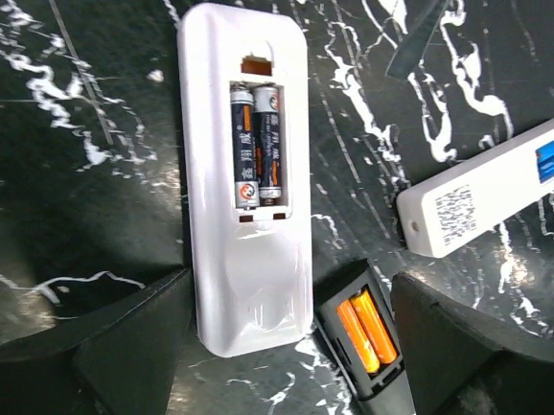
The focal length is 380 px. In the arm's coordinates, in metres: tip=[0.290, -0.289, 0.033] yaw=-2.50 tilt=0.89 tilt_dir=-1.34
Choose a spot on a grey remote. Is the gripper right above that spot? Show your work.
Grey remote: at (366, 335)
Going straight down, the gripper lands at: (287, 281)
Gap right in the image ≈ 0.047 m
Gap up in the image ≈ -0.033 m
Image right, in the arm's axes = (cos(yaw), sin(yaw)) = (cos(-2.50), sin(-2.50)) = (-0.801, -0.598)
Image up, in the arm's axes = (-sin(yaw), cos(yaw)) = (0.598, -0.801)
Move = gap right × image right + gap up × image up = 0.047 × (-0.801, -0.598) + (-0.033) × (0.598, -0.801) = (-0.057, -0.002) m
Goal = tip + move = (0.290, -0.289) + (-0.057, -0.002) = (0.233, -0.291) m
Length of the move = √((-0.057)² + (-0.002)²) = 0.057 m
Lined up (within 0.02 m)? 0.057 ≥ 0.02, so no
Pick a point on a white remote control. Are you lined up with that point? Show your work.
White remote control: at (240, 259)
Going straight down, the gripper lands at: (287, 281)
Gap right in the image ≈ -0.020 m
Gap up in the image ≈ 0.010 m
Image right, in the arm's axes = (cos(yaw), sin(yaw)) = (cos(-2.50), sin(-2.50)) = (-0.801, -0.598)
Image up, in the arm's axes = (-sin(yaw), cos(yaw)) = (0.598, -0.801)
Move = gap right × image right + gap up × image up = -0.020 × (-0.801, -0.598) + 0.010 × (0.598, -0.801) = (0.022, 0.004) m
Goal = tip + move = (0.290, -0.289) + (0.022, 0.004) = (0.312, -0.285) m
Length of the move = √(0.022² + 0.004²) = 0.022 m
Lined up (within 0.02 m)? 0.022 ≥ 0.02, so no
